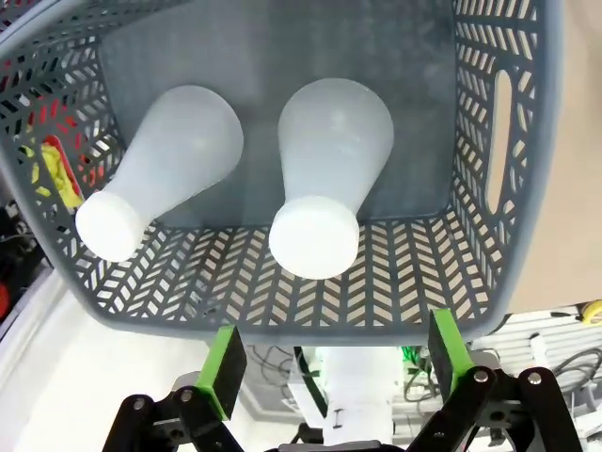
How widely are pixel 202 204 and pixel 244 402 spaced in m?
2.56

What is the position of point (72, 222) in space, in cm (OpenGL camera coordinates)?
(-17.9, 0.7, -22.3)

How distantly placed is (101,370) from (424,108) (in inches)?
56.62

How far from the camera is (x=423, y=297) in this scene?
0.22 meters

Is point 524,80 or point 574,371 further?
point 574,371

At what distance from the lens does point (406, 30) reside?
198mm

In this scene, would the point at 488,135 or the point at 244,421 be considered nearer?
the point at 488,135

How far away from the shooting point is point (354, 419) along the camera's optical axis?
0.47 meters

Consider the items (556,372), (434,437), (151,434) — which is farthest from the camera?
(556,372)

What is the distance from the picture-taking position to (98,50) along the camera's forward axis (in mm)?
225

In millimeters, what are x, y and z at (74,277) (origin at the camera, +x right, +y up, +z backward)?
(-178, -36, -222)

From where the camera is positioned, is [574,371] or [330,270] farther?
[574,371]

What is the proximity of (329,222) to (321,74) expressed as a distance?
14.0 centimetres

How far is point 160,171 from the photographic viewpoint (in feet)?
0.60

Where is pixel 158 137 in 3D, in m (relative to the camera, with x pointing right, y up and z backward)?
(-0.090, 0.058, -0.194)

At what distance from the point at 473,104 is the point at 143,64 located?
9.71 inches

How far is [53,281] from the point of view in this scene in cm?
131.1

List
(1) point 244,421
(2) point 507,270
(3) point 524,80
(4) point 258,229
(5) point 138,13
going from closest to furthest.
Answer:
(3) point 524,80
(2) point 507,270
(5) point 138,13
(4) point 258,229
(1) point 244,421

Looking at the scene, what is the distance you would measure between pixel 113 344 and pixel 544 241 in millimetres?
1473

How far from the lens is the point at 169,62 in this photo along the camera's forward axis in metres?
0.23

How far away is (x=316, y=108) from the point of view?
0.667ft

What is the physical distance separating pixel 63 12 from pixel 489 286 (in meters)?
0.27

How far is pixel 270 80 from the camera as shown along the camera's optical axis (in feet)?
0.76
